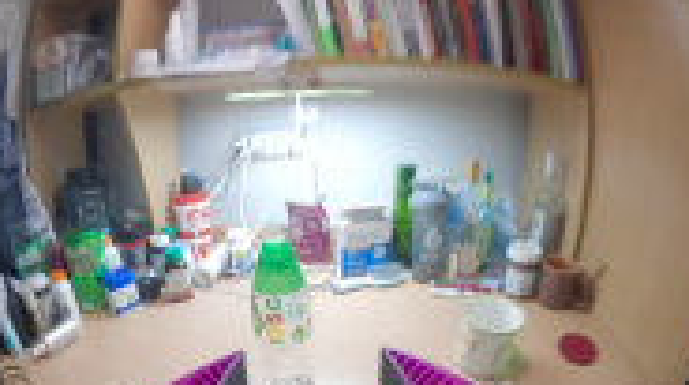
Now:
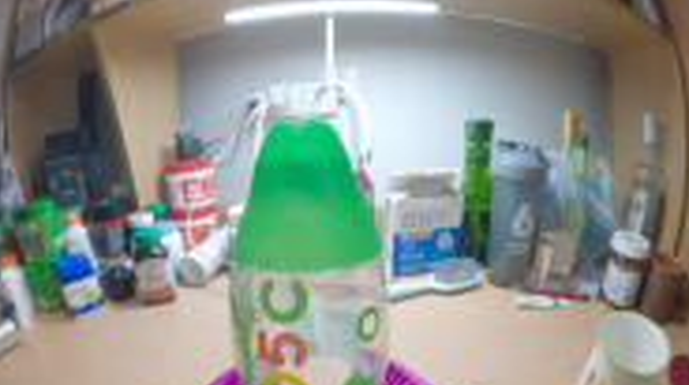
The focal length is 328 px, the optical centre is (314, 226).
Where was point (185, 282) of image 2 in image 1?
[198, 284]
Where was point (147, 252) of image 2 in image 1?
[174, 265]
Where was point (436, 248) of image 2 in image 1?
[373, 256]
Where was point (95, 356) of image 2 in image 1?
[145, 338]
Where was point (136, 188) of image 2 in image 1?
[153, 216]
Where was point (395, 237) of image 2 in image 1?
[343, 250]
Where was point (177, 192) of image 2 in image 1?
[184, 218]
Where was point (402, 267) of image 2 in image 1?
[349, 269]
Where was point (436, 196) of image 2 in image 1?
[371, 221]
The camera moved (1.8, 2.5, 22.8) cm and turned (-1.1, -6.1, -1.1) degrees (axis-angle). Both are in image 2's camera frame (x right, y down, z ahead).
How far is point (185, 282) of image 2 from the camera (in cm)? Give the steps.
Match in image 1: (198, 284)
Lens distortion: too large to triangulate
Depth by eye ≈ 50.6 cm
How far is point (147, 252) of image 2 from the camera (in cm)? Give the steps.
Match in image 1: (174, 265)
Lens distortion: too large to triangulate
Depth by eye ≈ 41.8 cm
